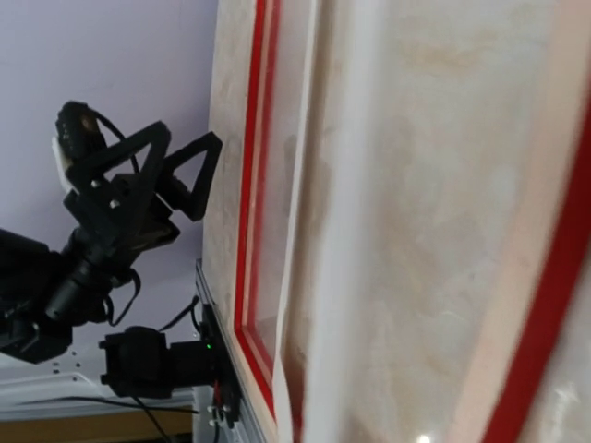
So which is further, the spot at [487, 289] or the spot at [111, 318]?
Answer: The spot at [111, 318]
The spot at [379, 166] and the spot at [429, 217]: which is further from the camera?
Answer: The spot at [379, 166]
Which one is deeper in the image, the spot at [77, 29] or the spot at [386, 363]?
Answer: The spot at [77, 29]
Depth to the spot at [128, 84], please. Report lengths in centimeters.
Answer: Around 65.6 cm
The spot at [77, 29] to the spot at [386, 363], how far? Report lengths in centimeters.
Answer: Around 61.3 cm
